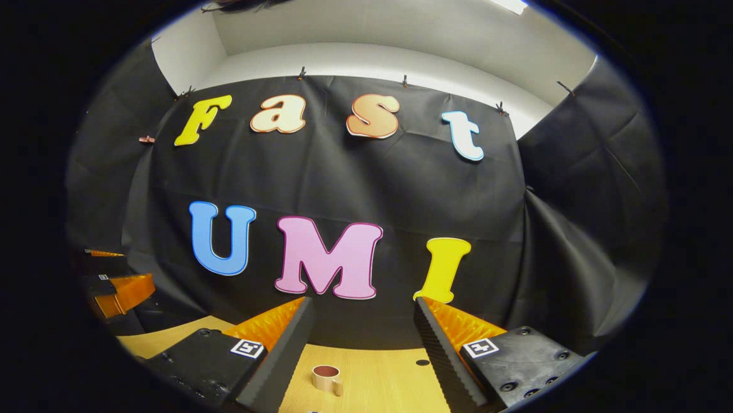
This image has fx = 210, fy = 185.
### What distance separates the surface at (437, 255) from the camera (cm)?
65.8 centimeters from the camera.

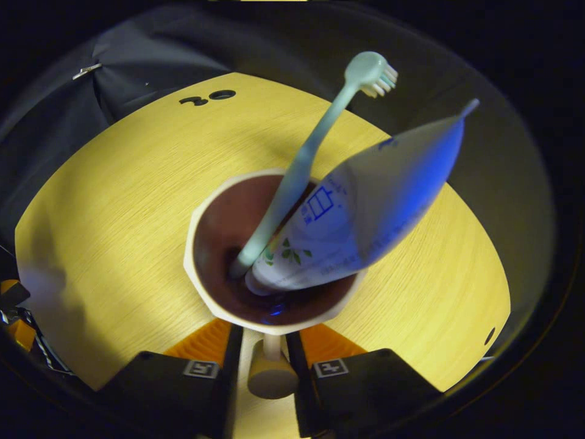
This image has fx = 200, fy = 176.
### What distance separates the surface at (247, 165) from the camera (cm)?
22.0 centimeters from the camera.

